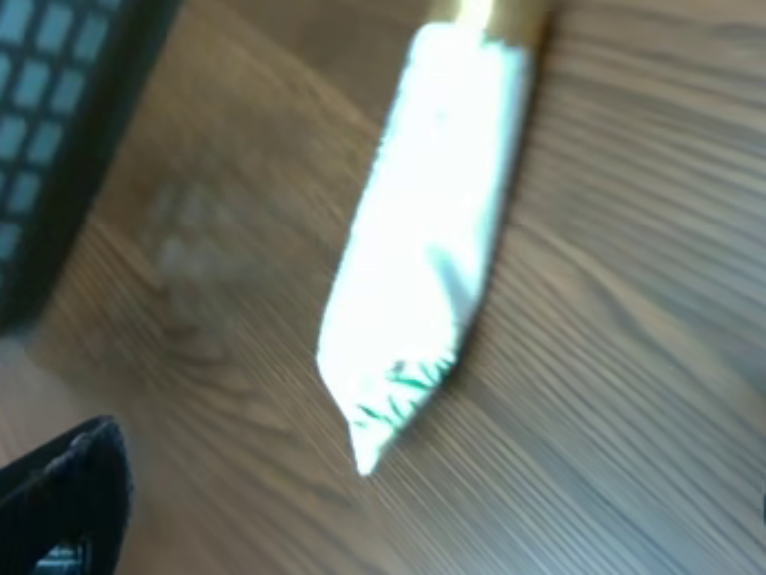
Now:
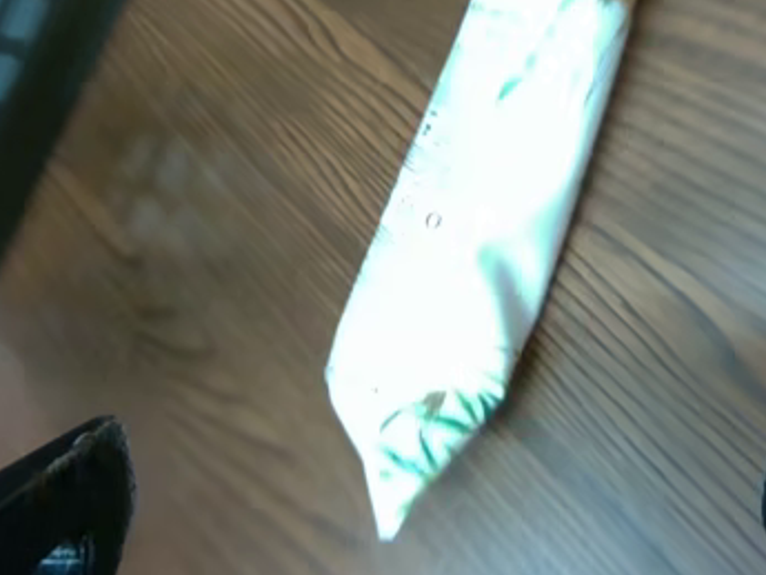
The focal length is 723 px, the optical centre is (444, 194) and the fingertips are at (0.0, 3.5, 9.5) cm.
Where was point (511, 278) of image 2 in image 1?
[454, 269]
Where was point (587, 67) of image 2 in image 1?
[497, 102]
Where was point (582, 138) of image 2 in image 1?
[501, 157]
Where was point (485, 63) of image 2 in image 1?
[420, 104]
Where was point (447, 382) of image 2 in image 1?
[408, 353]
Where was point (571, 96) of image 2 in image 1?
[487, 125]
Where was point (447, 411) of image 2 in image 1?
[409, 374]
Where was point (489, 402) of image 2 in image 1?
[443, 366]
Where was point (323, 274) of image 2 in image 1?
[316, 284]
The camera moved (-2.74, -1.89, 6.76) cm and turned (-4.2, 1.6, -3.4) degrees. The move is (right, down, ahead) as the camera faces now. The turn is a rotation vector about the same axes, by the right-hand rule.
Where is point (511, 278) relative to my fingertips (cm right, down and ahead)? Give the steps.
Same point in image 1: (454, 269)
Lens distortion: small
With the camera's turn undone = (454, 269) rotated by (4.2, -1.6, 3.4) degrees = (431, 216)
Disparity in x = 431 - 511 = -80 px
Pixels from centre = 431 - 444 = -13 px
Depth = (focal length · move right - pixels from centre · move ahead) / disparity = (723 · (-2.74) - (-13) · 6.76) / (-80) = (-1981.02 - (-87.88)) / (-80) = -1893.14 / (-80) = 23.7 cm
Right of the camera = (x - centre x) · depth / focal length = (511 - 444) · 23.7 / 723 = 2.2 cm
Down from the camera = (y - centre y) · depth / focal length = (278 - 194) · 23.7 / 723 = 2.8 cm
Offset = (right, down, depth) - fingertips = (2.2, 2.8, 23.7) - (0.0, 3.5, 9.5) = (2.2, -0.7, 14.2) cm
Is that point where the fingertips would close? no
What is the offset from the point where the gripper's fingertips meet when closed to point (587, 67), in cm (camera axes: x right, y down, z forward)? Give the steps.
Same point in image 1: (497, 102)
Lens distortion: small
With the camera's turn undone = (497, 102) rotated by (4.2, -1.6, 3.4) degrees = (484, 51)
Disparity in x = 484 - 587 = -103 px
Pixels from centre = 484 - 444 = 40 px
Depth = (focal length · move right - pixels from centre · move ahead) / disparity = (723 · (-2.74) - 40 · 6.76) / (-103) = (-1981.02 - 270.4) / (-103) = -2251.42 / (-103) = 21.9 cm
Right of the camera = (x - centre x) · depth / focal length = (587 - 444) · 21.9 / 723 = 4.3 cm
Down from the camera = (y - centre y) · depth / focal length = (67 - 194) · 21.9 / 723 = -3.8 cm
Offset = (right, down, depth) - fingertips = (4.3, -3.8, 21.9) - (0.0, 3.5, 9.5) = (4.3, -7.3, 12.4) cm
Is that point where the fingertips would close? no
